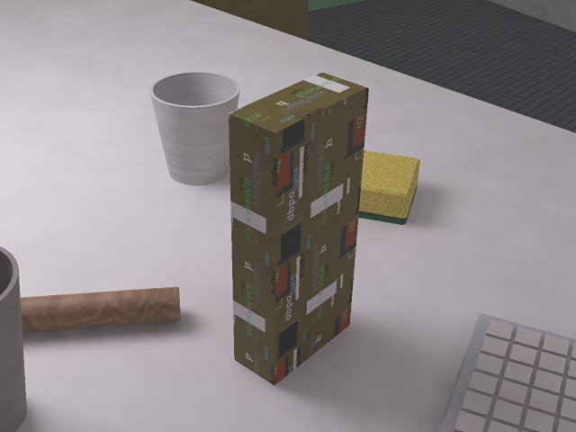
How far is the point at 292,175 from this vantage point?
443 millimetres

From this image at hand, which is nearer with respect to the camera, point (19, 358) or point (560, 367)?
point (19, 358)

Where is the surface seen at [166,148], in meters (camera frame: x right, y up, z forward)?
(-0.113, 0.062, 0.727)

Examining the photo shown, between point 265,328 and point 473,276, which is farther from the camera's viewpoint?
point 473,276

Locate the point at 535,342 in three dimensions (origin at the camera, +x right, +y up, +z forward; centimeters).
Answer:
(16.9, -8.7, 53.5)

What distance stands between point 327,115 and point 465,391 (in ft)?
0.65

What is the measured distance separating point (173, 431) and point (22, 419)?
94mm

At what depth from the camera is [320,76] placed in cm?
48.4

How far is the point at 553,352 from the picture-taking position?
0.53 m

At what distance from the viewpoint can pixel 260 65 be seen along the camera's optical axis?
3.260 feet

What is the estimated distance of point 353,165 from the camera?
490 millimetres

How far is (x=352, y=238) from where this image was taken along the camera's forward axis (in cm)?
52.5

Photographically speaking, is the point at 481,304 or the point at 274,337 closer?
the point at 274,337

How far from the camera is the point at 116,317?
55.2cm

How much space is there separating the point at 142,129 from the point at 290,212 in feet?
1.38

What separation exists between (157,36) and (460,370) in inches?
28.38

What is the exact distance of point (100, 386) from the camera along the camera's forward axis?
1.692ft
